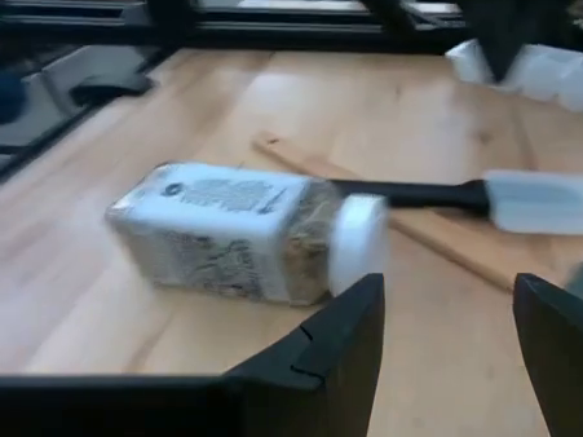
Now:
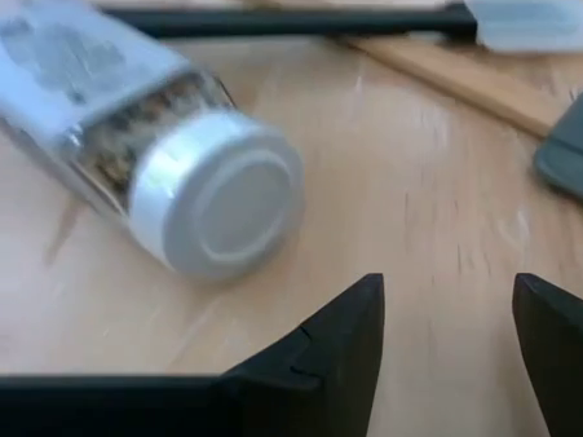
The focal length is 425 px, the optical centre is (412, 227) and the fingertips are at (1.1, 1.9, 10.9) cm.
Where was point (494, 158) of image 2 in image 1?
[493, 320]
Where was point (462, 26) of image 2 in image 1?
[477, 205]
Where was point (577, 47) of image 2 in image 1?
out of view
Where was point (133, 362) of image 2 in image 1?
out of view
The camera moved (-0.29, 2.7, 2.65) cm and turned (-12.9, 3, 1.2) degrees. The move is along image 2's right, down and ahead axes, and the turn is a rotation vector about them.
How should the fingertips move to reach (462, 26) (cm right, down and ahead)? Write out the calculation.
Match in image 1: (477, 205)
Lens distortion: small
Without the rotation = (477, 205) rotated by (12.9, -3, -1.2) degrees = (455, 106)
Shift in y = 106 − 26 = 80 px
Pixels from centre = 106 − 227 = -121 px
Depth = (focal length × move down − pixels from centre × move ahead) ÷ shift = (425 × 2.7 − (-121) × 2.65) ÷ 80 = (1147.5 − (-320.65)) ÷ 80 = 1468.15 ÷ 80 = 18.4 cm
Right of the camera = (x − centre x) × depth ÷ focal length = (462 − 412) × 18.4 ÷ 425 = 2.2 cm
Down from the camera = (y − centre y) × depth ÷ focal length = (26 − 227) × 18.4 ÷ 425 = -8.7 cm
Offset = (right, down, depth) − fingertips = (2.2, -8.7, 18.4) − (1.1, 1.9, 10.9) = (1.1, -10.6, 7.5) cm
Between the fingers? no
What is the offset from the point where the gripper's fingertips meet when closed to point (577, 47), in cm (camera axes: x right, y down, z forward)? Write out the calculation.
Match in image 1: out of view, so can't triangulate
Depth ≈ 19.4 cm
Right of the camera = (x − centre x) × depth ÷ focal length = (577 − 412) × 19.4 ÷ 425 = 7.5 cm
Down from the camera = (y − centre y) × depth ÷ focal length = (47 − 227) × 19.4 ÷ 425 = -8.2 cm
Offset = (right, down, depth) − fingertips = (7.5, -8.2, 19.4) − (1.1, 1.9, 10.9) = (6.4, -10.1, 8.5) cm
Between the fingers? no
